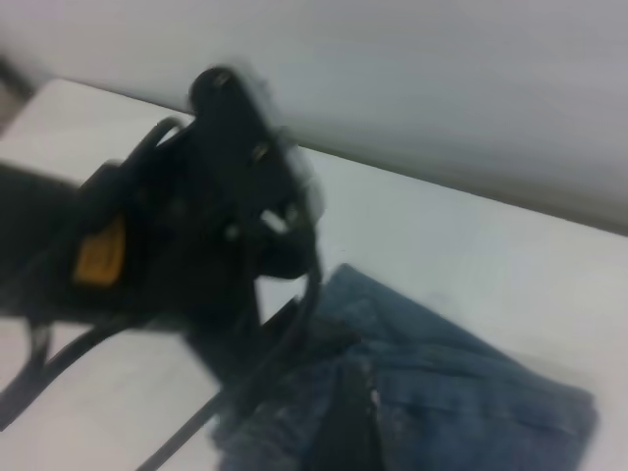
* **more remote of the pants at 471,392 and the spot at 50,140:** the spot at 50,140
